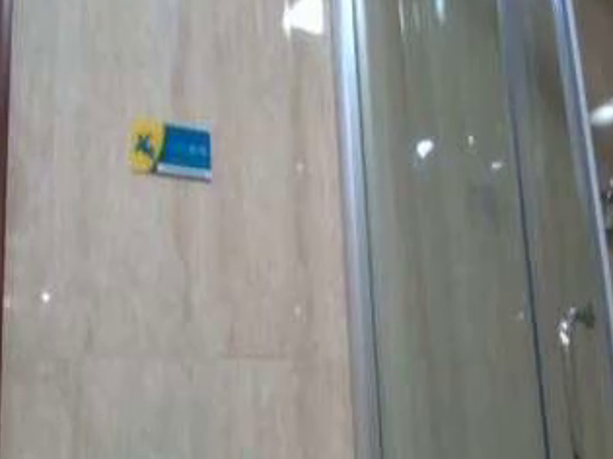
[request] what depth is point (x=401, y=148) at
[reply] 1102 mm.
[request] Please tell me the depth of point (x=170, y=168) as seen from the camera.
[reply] 1004 mm.
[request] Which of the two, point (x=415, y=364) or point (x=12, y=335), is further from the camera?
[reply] Point (x=415, y=364).
